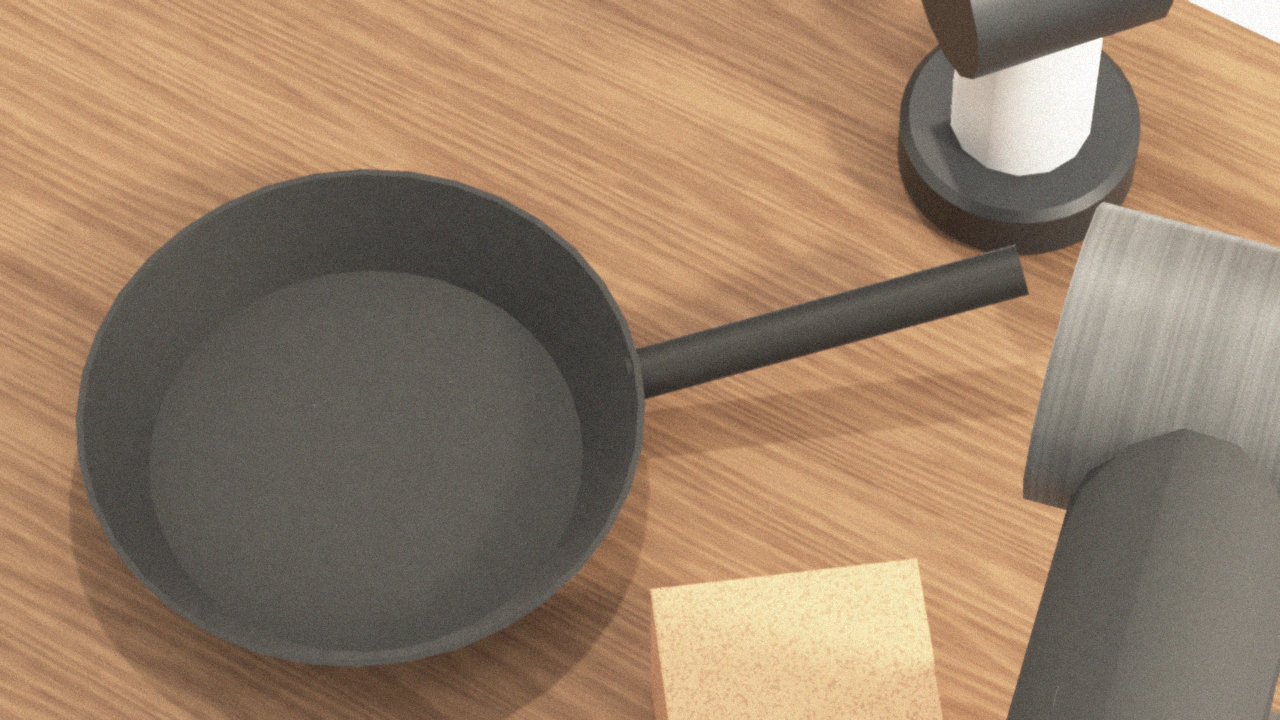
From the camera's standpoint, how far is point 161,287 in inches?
81.46

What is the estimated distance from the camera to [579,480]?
205.5cm

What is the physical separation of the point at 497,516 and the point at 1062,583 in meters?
0.557

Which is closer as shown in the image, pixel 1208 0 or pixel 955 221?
pixel 955 221

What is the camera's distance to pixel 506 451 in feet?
6.767

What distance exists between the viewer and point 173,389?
207.9cm

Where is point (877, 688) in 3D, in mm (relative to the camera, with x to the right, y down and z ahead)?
(94, 130, 1903)

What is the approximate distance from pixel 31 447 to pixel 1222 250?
69.3 centimetres

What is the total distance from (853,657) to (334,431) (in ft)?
0.925

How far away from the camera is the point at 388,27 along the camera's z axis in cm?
217.6

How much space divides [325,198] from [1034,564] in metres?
0.345

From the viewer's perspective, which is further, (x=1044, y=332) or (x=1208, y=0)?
(x=1208, y=0)

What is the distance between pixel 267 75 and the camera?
2164mm

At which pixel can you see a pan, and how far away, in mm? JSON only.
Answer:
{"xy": [400, 409], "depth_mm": 2073}

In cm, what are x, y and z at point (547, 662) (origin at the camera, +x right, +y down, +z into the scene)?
(-3.9, 12.7, 201.7)

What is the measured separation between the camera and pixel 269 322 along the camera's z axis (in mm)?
2095

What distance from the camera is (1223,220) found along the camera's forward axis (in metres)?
2.122
